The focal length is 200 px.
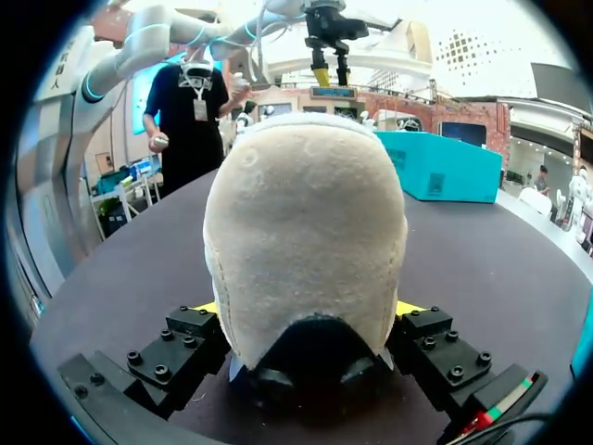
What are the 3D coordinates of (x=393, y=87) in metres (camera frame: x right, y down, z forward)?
(2.500, -4.211, 4.354)

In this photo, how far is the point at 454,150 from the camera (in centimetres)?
30.3

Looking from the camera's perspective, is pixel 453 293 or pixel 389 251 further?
pixel 453 293

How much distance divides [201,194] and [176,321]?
456 mm

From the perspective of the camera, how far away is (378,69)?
392.3 centimetres

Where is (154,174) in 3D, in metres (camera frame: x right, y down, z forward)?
(-2.193, -0.746, 2.024)

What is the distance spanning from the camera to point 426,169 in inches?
12.82

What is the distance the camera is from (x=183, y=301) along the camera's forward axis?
137 millimetres

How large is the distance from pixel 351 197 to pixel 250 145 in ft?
0.103

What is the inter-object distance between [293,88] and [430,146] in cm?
597.9

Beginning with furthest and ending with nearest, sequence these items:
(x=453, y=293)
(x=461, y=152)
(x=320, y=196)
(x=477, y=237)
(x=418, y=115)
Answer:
1. (x=418, y=115)
2. (x=461, y=152)
3. (x=477, y=237)
4. (x=453, y=293)
5. (x=320, y=196)

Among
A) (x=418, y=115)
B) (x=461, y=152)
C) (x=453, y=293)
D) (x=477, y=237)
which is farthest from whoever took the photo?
(x=418, y=115)

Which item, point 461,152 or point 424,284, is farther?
point 461,152

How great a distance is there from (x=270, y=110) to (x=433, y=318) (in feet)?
15.955

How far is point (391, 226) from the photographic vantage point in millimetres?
55

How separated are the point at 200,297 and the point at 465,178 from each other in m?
0.517

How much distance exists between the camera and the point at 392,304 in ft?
0.199

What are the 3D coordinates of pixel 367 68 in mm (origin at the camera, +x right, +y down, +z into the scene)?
(1623, -4524, 3978)

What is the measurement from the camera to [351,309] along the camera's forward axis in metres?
0.054

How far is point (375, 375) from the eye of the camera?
5.1cm

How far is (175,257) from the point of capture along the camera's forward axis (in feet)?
0.642

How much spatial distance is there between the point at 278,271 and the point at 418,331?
0.061 metres

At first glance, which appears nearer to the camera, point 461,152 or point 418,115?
point 461,152
